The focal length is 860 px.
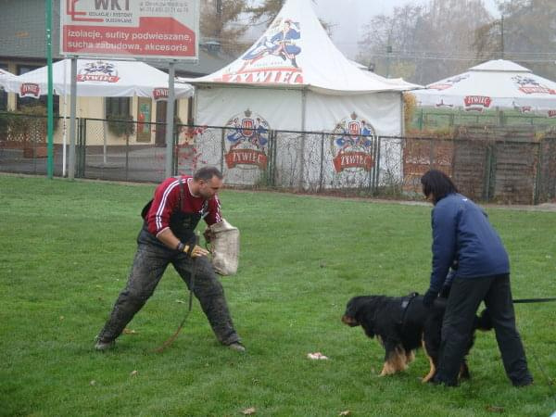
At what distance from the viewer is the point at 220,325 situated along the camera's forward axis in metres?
7.37

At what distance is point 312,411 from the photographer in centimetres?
573

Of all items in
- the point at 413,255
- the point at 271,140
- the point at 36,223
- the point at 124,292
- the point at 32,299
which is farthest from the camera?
the point at 271,140

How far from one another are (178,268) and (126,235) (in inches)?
241

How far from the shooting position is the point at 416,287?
985 centimetres

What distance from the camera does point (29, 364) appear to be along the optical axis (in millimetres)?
6859

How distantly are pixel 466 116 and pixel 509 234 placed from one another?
39274 millimetres

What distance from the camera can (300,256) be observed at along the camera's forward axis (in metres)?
11.9

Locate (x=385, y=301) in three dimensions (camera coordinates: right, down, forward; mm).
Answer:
(835, 726, 6672)

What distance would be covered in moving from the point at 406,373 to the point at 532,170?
1332 centimetres

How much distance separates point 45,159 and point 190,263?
19175mm

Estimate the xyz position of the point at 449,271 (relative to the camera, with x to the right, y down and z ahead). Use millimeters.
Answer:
(1262, 459, 6281)

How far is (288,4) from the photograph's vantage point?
76.4 feet

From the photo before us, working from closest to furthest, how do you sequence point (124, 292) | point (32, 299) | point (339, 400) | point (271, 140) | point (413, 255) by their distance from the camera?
point (339, 400) → point (124, 292) → point (32, 299) → point (413, 255) → point (271, 140)

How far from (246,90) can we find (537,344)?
15208 mm

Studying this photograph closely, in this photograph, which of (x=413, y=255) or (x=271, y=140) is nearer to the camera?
(x=413, y=255)

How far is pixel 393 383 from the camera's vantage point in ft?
21.0

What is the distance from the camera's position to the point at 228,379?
21.1ft

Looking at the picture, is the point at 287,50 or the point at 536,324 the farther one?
the point at 287,50

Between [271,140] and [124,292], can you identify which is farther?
[271,140]

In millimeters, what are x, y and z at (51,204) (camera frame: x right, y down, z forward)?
(-4489, -83, 16953)

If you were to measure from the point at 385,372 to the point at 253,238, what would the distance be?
6900mm

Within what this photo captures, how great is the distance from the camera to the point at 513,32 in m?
63.0
